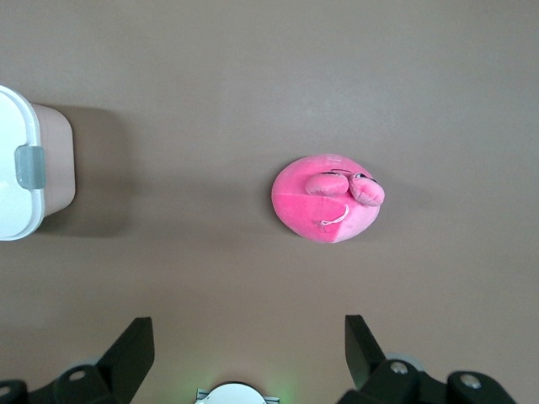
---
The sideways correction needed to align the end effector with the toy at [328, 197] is 0.098 metres to the right.
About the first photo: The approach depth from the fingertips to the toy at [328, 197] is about 0.318 metres.
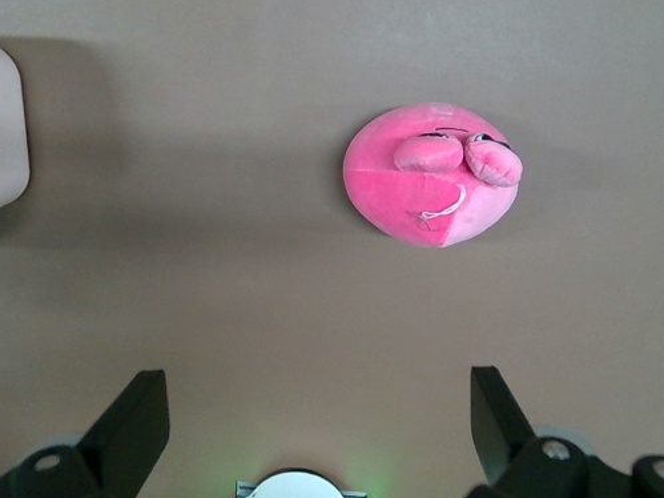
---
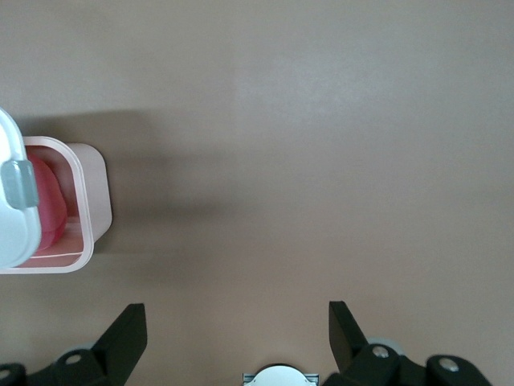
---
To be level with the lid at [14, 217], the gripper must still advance 0.260 metres.
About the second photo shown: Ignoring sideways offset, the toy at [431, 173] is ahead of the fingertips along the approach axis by 0.319 metres.
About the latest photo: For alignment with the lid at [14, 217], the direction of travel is left.
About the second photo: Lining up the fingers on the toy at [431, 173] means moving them 0.085 metres to the right and 0.038 metres up.
